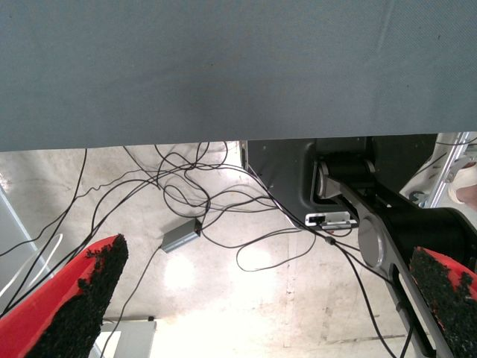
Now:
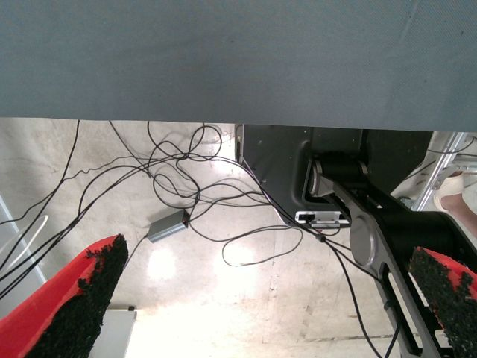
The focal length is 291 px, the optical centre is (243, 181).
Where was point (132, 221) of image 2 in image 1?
[145, 232]
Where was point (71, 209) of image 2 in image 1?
[86, 225]
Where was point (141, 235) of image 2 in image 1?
[155, 246]
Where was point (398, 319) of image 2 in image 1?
[410, 320]
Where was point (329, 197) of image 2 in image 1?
[337, 198]
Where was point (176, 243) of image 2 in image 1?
[190, 252]
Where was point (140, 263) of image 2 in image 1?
[156, 274]
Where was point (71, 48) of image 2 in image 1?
[61, 84]
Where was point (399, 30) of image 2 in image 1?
[374, 39]
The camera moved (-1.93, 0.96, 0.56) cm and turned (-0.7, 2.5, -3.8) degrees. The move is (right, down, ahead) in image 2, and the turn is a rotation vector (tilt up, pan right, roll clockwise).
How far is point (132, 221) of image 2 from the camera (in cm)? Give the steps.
Match in image 1: (145, 232)
Lens distortion: small
Corrected for the turn = (145, 232) rotated by (0.7, -2.5, 3.8) degrees = (128, 222)
Parallax in x = 128 - 132 = -4 px, too small to triangulate
Depth by eye ≈ 146.8 cm
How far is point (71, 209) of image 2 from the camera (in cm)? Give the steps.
Match in image 1: (86, 225)
Lens distortion: small
Corrected for the turn = (86, 225) rotated by (0.7, -2.5, 3.8) degrees = (67, 211)
Parallax in x = 67 - 71 = -4 px, too small to triangulate
Depth by eye ≈ 139.8 cm
